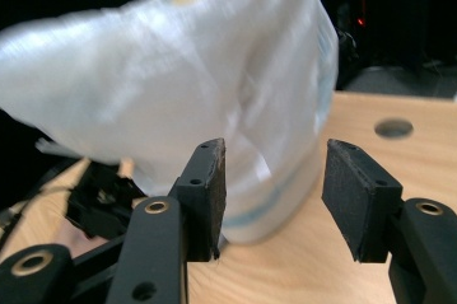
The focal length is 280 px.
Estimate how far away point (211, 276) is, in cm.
29.0
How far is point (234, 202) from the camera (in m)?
0.24
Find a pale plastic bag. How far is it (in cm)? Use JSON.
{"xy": [175, 89], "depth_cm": 16.1}
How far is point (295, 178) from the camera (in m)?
0.30
